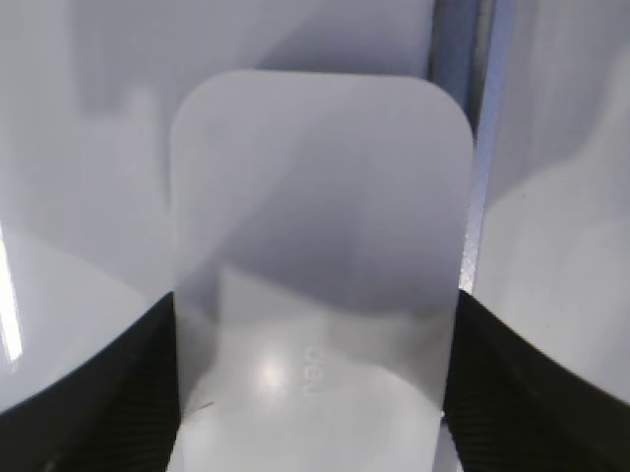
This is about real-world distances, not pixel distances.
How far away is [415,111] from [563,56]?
2.26 inches

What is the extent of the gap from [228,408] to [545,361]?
0.066 meters

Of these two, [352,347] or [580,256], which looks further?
[580,256]

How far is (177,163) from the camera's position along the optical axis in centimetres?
9.6

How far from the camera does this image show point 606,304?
0.152 m

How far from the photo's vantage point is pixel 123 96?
0.123 m

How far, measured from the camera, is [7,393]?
0.151m

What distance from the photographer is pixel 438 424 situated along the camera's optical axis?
4.36 inches

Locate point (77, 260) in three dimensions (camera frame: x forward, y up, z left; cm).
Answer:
(13.8, -1.2, 6.8)

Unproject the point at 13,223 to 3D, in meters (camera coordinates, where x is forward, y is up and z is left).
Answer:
(0.134, -0.002, 0.083)

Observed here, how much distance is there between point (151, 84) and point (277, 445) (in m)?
0.092

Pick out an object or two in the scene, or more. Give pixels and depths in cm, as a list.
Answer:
- eraser [321, 227]: 10.0 cm

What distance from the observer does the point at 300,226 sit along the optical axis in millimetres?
100

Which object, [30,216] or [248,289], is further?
[30,216]

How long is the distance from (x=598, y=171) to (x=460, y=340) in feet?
0.234

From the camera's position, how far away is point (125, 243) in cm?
13.6

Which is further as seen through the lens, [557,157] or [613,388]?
[613,388]

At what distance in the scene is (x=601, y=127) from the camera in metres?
0.133
